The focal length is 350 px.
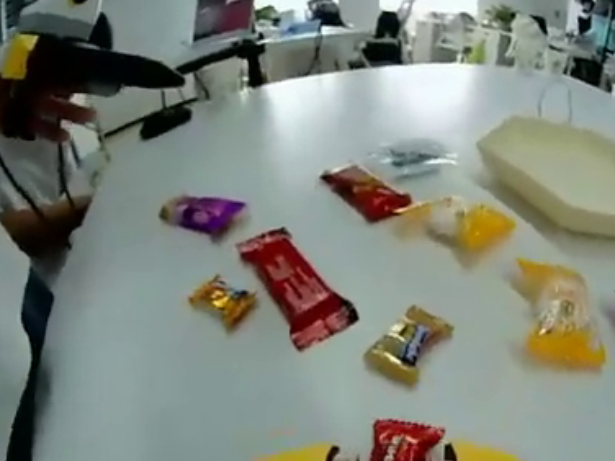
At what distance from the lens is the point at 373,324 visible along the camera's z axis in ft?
0.572

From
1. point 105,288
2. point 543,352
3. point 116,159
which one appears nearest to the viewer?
point 543,352

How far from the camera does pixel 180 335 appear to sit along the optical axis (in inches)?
7.50

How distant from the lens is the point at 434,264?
0.668 feet

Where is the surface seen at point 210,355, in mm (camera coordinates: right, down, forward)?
(-56, 65, 176)

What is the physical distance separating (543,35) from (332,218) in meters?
3.450

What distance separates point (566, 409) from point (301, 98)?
0.552 m

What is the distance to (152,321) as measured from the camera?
20.4cm

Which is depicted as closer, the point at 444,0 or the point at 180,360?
the point at 180,360

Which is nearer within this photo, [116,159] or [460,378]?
[460,378]

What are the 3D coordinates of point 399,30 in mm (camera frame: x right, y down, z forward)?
(554, -1464, 2128)

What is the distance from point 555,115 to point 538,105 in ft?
0.166

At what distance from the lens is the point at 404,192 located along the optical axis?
0.900 ft

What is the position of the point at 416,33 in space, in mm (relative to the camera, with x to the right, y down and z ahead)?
(1281, -2769, 4044)

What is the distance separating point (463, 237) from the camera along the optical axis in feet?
0.663

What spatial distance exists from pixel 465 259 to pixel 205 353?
0.167 m

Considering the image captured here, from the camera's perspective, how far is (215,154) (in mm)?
405

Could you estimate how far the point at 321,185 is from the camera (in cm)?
30.0

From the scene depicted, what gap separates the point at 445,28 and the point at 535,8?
2036 millimetres

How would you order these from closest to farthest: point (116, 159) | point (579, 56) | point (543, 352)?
point (543, 352) < point (116, 159) < point (579, 56)

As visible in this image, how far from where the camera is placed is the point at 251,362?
169mm

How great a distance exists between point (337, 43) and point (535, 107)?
6.324 ft

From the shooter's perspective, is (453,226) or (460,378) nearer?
(460,378)
